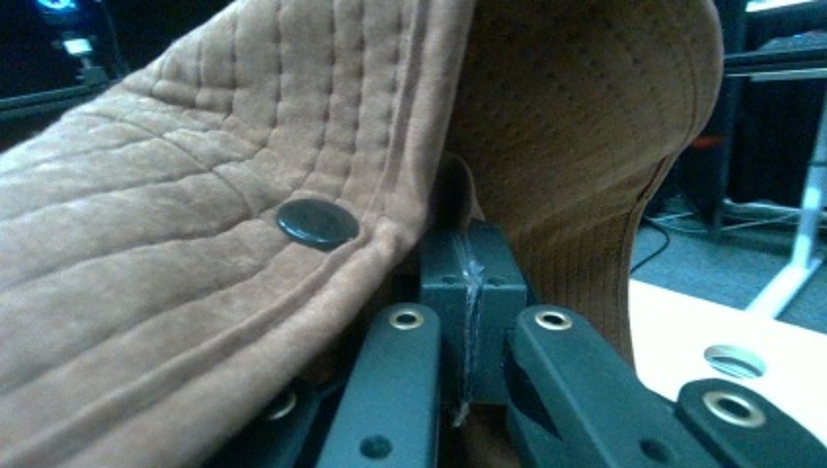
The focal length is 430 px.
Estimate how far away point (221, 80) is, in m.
0.102
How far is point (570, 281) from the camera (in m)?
0.169
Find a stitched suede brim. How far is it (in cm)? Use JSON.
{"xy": [196, 242], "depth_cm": 7.0}
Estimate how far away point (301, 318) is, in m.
0.067
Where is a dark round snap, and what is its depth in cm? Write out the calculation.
Location: (318, 223)
Endpoints: (279, 211), (353, 236)
Size in pixels = sqrt((353 - 279)**2 + (236 - 211)**2) = 78 px
True size ~ 1.5 cm
Depth = focal length * true size / size in pixels = 430 * 1.5 / 78 = 8.3 cm
